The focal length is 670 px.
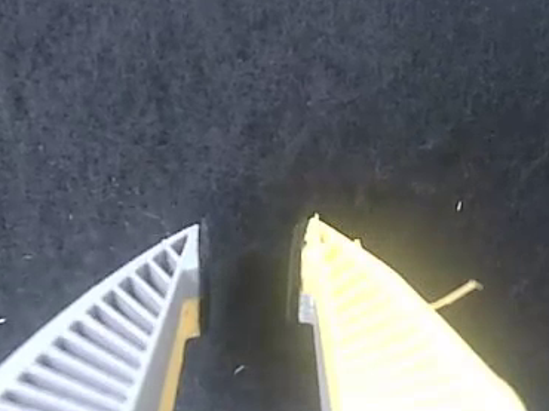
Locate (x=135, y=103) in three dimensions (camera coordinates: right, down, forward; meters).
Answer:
(-0.027, -0.020, 0.131)

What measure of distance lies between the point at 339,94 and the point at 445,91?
0.82 inches

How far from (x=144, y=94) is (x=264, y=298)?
4.6 cm

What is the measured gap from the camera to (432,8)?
0.130 meters

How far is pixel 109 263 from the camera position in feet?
0.431

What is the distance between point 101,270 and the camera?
0.431ft

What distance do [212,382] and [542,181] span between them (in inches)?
2.89

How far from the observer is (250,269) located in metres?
0.131

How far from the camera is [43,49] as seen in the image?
0.431 ft

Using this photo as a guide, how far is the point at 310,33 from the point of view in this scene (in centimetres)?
13.0

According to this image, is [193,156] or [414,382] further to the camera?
[193,156]

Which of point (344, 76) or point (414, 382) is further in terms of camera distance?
point (344, 76)

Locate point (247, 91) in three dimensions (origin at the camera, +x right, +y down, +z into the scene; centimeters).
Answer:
(-0.5, -2.2, 13.1)

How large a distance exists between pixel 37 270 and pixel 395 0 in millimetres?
87

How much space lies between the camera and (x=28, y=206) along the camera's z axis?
0.132m

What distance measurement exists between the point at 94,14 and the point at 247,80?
33 mm

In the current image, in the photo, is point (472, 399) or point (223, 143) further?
point (223, 143)

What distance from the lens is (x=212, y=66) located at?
131 millimetres

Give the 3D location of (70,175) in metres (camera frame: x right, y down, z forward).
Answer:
(-0.040, -0.006, 0.131)

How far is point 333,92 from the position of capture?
0.130 meters
